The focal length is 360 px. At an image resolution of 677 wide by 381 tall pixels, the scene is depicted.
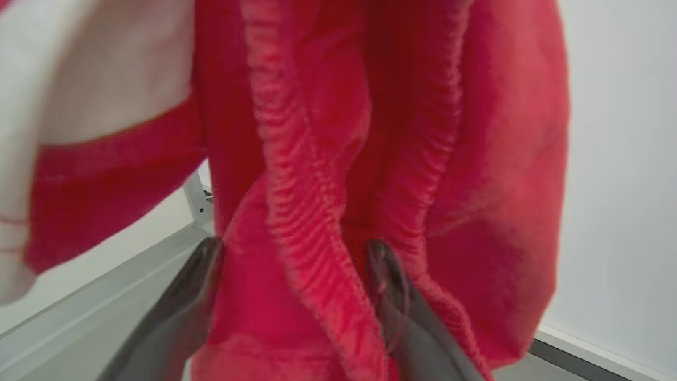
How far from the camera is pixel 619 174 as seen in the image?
1.372 ft

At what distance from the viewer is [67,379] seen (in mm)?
484

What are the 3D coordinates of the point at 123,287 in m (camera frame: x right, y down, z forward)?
(-0.434, 0.198, 0.669)

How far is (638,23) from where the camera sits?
34.8cm

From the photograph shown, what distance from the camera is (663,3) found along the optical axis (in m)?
0.332

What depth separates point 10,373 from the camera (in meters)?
0.465

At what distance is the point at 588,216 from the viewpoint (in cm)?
45.8

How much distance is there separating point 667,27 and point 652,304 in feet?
1.072

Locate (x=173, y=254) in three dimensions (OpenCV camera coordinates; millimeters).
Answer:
(-361, 141, 742)

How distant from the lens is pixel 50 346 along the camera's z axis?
521mm

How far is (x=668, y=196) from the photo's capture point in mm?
401

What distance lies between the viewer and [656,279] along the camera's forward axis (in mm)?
447

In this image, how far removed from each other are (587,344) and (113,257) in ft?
2.816

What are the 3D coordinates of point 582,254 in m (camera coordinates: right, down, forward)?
(0.313, 0.082, 0.483)
